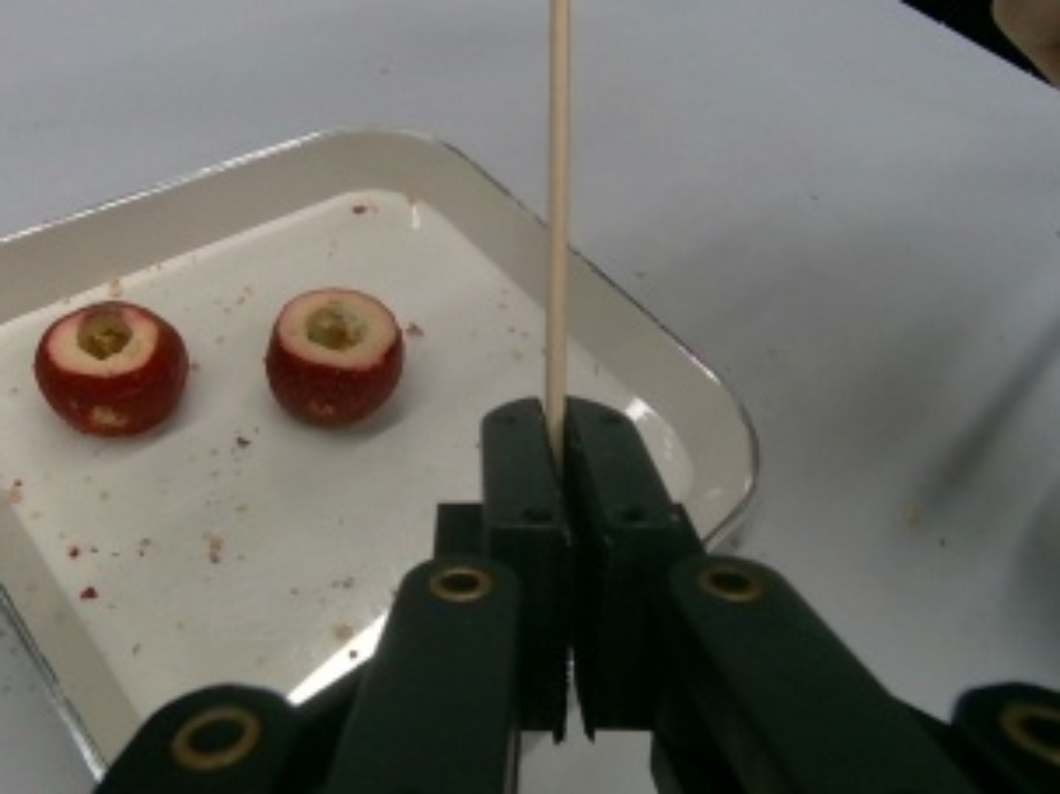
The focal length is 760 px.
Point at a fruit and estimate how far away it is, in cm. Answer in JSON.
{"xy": [110, 355], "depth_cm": 16.0}
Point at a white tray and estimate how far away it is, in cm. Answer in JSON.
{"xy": [197, 550], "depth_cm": 15.2}
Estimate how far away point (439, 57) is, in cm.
28.2
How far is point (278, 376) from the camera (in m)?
0.163
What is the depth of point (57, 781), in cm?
12.7
